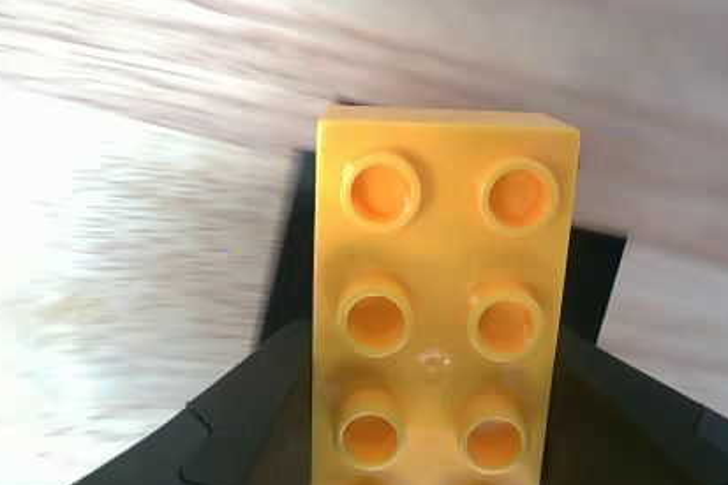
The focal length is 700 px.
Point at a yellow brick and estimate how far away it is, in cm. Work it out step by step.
Position in the image: (443, 207)
Opposite edges: (313, 336), (555, 346)
Apparent span = sqrt((555 - 313)**2 + (346 - 336)**2) = 242 px
Physical span ~ 3.2 cm
Depth = focal length * physical span / apparent span = 700 * 3.2 / 242 = 9.3 cm
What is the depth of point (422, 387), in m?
0.091
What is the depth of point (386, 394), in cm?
9.1
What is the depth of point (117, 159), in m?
0.145
